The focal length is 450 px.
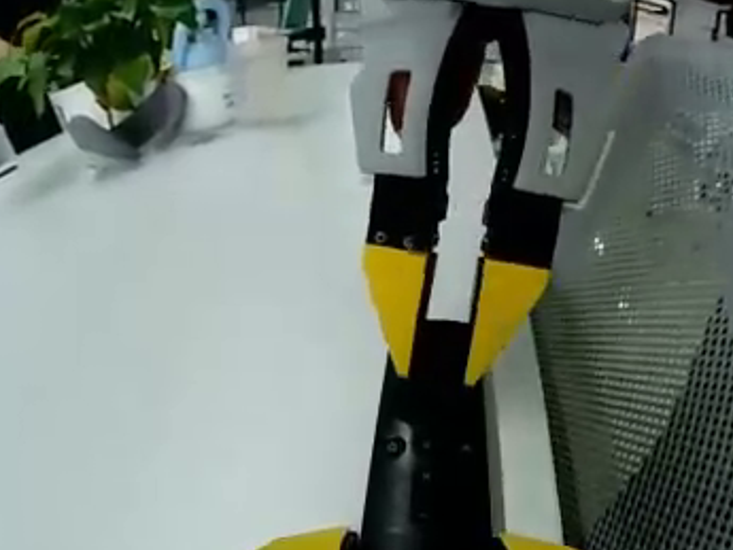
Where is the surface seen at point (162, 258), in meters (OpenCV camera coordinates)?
(-0.144, -0.014, 0.293)

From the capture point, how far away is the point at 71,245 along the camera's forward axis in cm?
33.5

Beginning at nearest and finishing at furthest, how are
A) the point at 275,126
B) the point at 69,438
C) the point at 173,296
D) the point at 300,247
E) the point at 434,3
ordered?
the point at 434,3, the point at 69,438, the point at 173,296, the point at 300,247, the point at 275,126

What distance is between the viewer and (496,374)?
0.180 m

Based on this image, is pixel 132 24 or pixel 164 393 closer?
pixel 164 393

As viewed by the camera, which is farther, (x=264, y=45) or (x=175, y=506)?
(x=264, y=45)

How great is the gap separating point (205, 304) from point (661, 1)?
7651mm

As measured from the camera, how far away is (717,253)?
5.84 inches

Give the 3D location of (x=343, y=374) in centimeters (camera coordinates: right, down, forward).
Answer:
(-1.0, 4.2, 18.8)

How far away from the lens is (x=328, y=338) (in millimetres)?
209

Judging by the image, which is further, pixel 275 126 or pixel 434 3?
pixel 275 126

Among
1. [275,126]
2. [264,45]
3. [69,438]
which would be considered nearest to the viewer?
[69,438]

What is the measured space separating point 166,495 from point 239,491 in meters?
0.029

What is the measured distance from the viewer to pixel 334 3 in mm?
5526

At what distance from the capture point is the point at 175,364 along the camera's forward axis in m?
0.201

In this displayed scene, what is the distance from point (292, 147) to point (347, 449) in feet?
1.336

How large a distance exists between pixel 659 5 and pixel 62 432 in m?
7.765

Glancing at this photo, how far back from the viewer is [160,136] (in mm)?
555

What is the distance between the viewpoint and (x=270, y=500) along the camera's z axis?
138mm

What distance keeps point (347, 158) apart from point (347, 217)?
5.88 inches

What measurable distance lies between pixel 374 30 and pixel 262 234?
204 millimetres

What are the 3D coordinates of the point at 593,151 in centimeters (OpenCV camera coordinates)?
(6.8, -3.9, 12.1)

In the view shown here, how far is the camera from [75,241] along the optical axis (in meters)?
0.342
